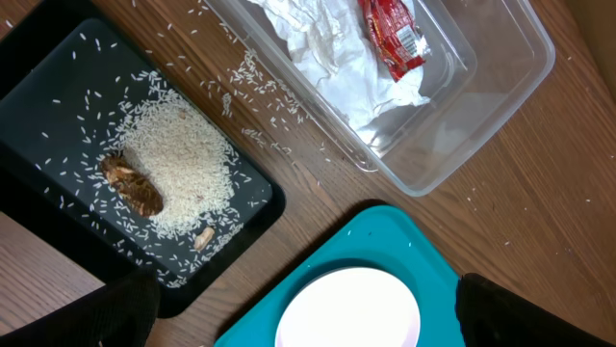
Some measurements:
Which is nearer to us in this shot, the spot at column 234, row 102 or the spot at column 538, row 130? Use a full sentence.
It looks like the spot at column 234, row 102 is nearer.
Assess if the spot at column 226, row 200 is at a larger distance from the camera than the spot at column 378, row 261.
no
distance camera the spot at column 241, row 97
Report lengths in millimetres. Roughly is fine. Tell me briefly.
It's roughly 323 mm from the lens.
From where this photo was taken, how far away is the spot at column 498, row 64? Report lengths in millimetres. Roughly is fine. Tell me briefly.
Close to 318 mm.
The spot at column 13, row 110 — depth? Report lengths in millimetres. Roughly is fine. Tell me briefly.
Estimated at 281 mm.
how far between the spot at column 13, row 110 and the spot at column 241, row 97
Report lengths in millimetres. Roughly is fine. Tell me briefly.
They're about 203 mm apart.
